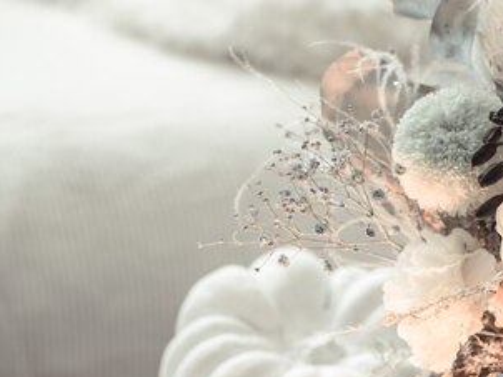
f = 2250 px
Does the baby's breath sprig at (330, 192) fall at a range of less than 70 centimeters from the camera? No.
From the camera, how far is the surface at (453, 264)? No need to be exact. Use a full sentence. The camera sees the surface at (453, 264) at a depth of 124 centimeters.
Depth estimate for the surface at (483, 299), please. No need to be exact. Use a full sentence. As far as I can tell, the surface at (483, 299) is 123 centimeters from the camera.
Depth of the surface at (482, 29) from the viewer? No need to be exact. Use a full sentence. As far as I can tell, the surface at (482, 29) is 126 centimeters from the camera.
